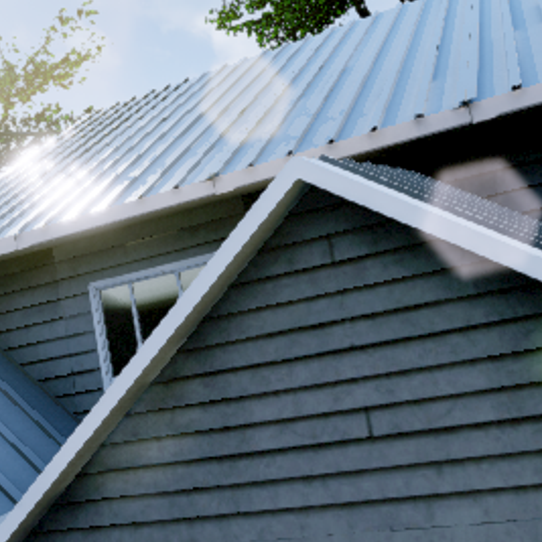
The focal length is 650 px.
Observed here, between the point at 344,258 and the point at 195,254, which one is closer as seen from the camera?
the point at 344,258

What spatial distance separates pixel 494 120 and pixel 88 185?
5.73m

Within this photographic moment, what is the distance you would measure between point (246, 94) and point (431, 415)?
7490 mm

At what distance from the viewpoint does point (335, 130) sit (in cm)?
690

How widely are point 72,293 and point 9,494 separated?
2.51 m

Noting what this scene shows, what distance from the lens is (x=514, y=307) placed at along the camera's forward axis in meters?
3.87

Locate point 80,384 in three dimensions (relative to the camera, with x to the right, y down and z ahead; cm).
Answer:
(-245, 139, 936)

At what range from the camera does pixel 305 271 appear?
4.48m

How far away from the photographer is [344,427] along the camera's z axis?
14.6ft

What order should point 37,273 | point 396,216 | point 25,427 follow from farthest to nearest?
point 37,273, point 25,427, point 396,216

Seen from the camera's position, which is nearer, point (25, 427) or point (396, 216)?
point (396, 216)

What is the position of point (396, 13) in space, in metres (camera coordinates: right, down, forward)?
(2.30, -4.72, 11.08)

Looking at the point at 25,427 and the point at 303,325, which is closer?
the point at 303,325

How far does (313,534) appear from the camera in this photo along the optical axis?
15.1 ft

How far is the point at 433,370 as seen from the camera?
414 centimetres

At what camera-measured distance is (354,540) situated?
448 centimetres

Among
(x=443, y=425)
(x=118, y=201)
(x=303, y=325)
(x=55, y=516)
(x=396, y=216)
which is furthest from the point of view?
(x=118, y=201)

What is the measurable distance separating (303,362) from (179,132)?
6113 mm

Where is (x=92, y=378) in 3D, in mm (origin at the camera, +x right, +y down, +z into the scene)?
(-2273, 1300, 9271)

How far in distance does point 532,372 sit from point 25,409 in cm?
704

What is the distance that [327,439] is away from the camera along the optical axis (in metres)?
4.51

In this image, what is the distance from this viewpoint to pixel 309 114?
25.7ft

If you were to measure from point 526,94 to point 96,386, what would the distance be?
259 inches
